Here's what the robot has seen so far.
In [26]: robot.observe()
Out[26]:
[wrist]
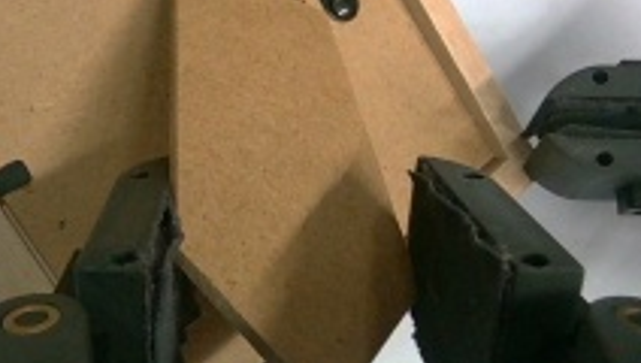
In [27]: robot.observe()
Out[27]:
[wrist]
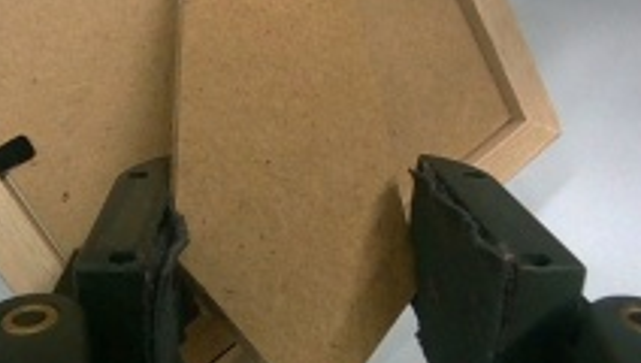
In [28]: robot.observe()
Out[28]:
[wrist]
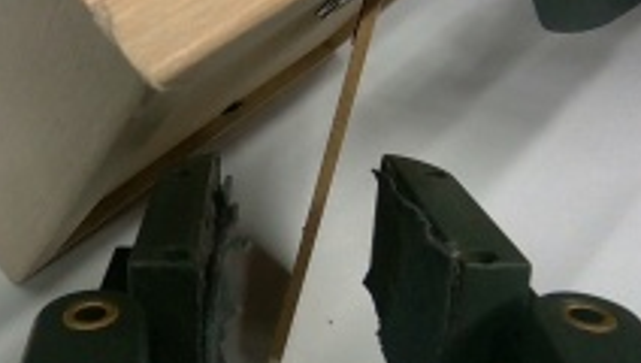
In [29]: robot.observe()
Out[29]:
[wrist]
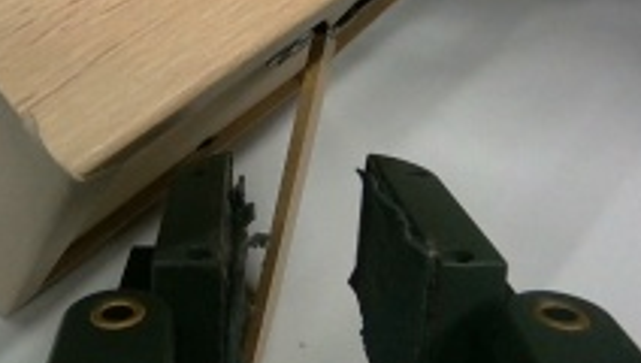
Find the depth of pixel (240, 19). 0.073 meters.
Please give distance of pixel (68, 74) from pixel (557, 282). 0.166 meters.
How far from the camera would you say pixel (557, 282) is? 0.196 meters.
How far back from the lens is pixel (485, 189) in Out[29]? 0.210 meters.
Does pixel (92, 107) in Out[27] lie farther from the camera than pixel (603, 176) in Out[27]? No.
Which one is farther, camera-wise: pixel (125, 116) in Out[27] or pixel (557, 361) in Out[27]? Pixel (125, 116) in Out[27].
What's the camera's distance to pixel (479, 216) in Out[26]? 0.081 meters.
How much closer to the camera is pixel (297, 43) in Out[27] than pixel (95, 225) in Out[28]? 0.050 meters.
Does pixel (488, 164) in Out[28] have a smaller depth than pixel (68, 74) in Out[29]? No.
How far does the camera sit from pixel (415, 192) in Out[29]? 0.087 meters.
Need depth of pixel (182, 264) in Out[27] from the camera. 0.073 meters.
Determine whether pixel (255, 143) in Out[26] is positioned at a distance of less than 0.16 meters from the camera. Yes.
